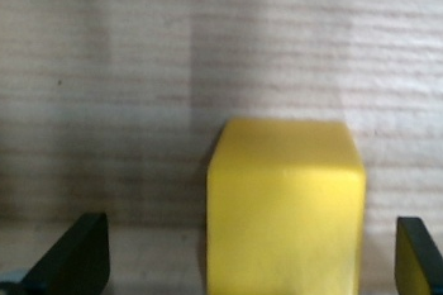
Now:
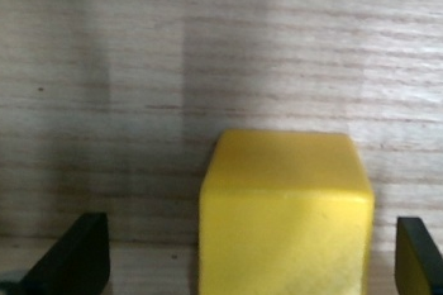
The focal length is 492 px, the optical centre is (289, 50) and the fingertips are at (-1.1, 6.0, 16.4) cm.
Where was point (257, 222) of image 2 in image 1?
[260, 203]
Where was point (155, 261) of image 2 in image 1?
[166, 241]
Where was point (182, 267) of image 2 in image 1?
[191, 247]
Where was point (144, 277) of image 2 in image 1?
[157, 255]
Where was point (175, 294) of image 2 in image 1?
[185, 269]
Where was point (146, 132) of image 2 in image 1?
[156, 121]
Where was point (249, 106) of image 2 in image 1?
[252, 97]
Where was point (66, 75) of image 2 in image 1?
[83, 69]
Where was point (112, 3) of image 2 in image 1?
[125, 2]
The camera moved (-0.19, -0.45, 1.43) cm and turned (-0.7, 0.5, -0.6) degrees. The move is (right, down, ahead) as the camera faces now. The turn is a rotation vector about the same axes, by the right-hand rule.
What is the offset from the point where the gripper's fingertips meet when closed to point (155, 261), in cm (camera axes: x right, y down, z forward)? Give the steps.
In image 1: (166, 241)
Lens distortion: small
With the camera's turn undone = (166, 241) rotated by (0.7, -0.5, 0.6) degrees = (160, 233)
Parallax in y = 233 - 261 = -28 px
Pixels from centre = 233 - 50 = 183 px
Depth = (focal length * move down - pixels from centre * move ahead) / parallax = (492 * (-0.45) - 183 * 1.43) / (-28) = (-221.4 - 261.69) / (-28) = -483.09 / (-28) = 17.3 cm
Right of the camera = (x - centre x) * depth / focal length = (155 - 289) * 17.3 / 492 = -4.7 cm
Down from the camera = (y - centre y) * depth / focal length = (261 - 50) * 17.3 / 492 = 7.4 cm
Offset = (right, down, depth) - fingertips = (-4.7, 7.4, 17.3) - (-1.1, 6.0, 16.4) = (-3.6, 1.4, 0.9) cm
Between the fingers? maybe
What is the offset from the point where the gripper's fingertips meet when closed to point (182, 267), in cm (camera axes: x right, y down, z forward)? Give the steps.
In image 1: (191, 247)
Lens distortion: small
With the camera's turn undone = (191, 247) rotated by (0.7, -0.5, 0.6) degrees = (185, 239)
Parallax in y = 239 - 267 = -28 px
Pixels from centre = 239 - 50 = 189 px
Depth = (focal length * move down - pixels from centre * move ahead) / parallax = (492 * (-0.45) - 189 * 1.43) / (-28) = (-221.4 - 270.27) / (-28) = -491.67 / (-28) = 17.6 cm
Right of the camera = (x - centre x) * depth / focal length = (182 - 289) * 17.6 / 492 = -3.8 cm
Down from the camera = (y - centre y) * depth / focal length = (267 - 50) * 17.6 / 492 = 7.8 cm
Offset = (right, down, depth) - fingertips = (-3.8, 7.8, 17.6) - (-1.1, 6.0, 16.4) = (-2.7, 1.8, 1.2) cm
Between the fingers? no
